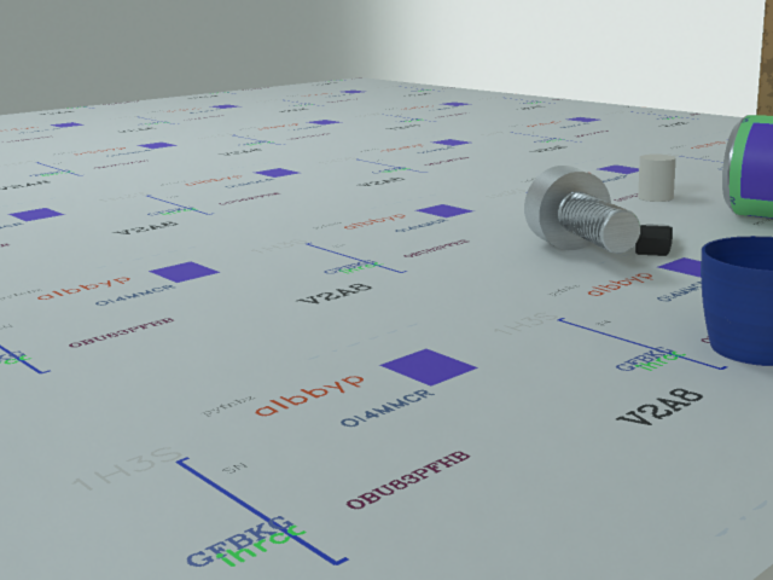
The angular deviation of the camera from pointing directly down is 72 degrees.
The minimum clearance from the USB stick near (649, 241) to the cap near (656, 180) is 7.9 centimeters.
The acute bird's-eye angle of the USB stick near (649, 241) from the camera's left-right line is 71 degrees.
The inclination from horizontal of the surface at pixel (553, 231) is 89 degrees.
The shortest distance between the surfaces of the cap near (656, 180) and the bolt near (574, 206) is 9.0 centimeters.
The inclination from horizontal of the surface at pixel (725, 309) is 82 degrees.
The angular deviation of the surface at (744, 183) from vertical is 9 degrees.
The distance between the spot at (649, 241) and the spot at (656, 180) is 11.4 centimeters.
